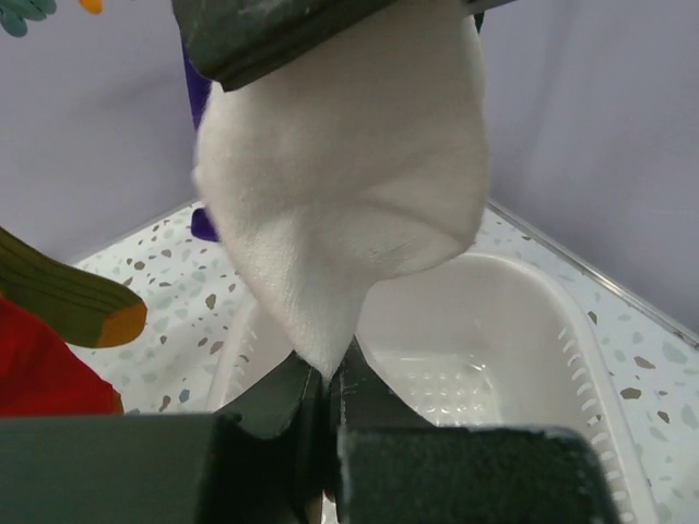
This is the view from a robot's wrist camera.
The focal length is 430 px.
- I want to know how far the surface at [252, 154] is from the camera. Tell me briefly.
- The depth of the surface at [252, 154] is 97 millimetres.
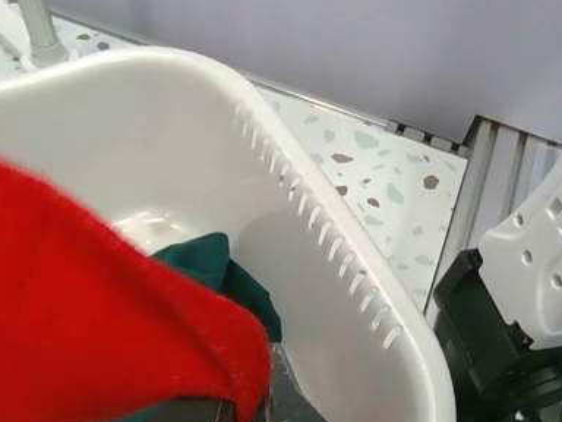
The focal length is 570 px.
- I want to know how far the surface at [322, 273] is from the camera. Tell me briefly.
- The depth of the surface at [322, 273] is 334 millimetres.
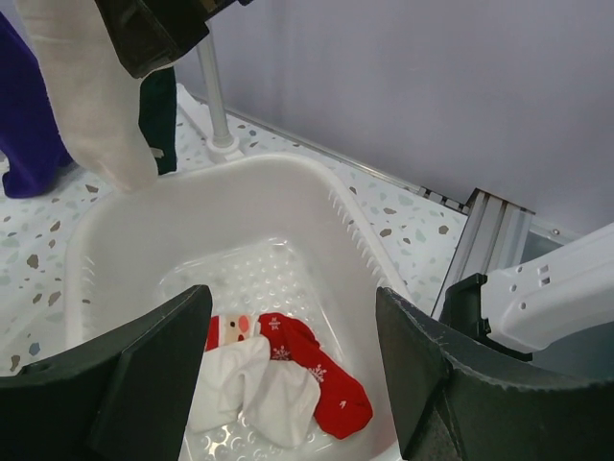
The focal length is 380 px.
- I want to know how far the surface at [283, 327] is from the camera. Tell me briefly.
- The depth of the surface at [283, 327] is 428 millimetres.
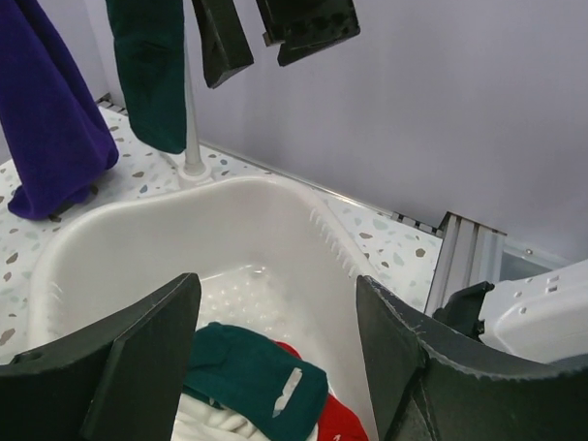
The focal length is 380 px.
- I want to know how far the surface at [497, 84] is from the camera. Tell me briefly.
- The depth of the surface at [497, 84] is 477 millimetres.
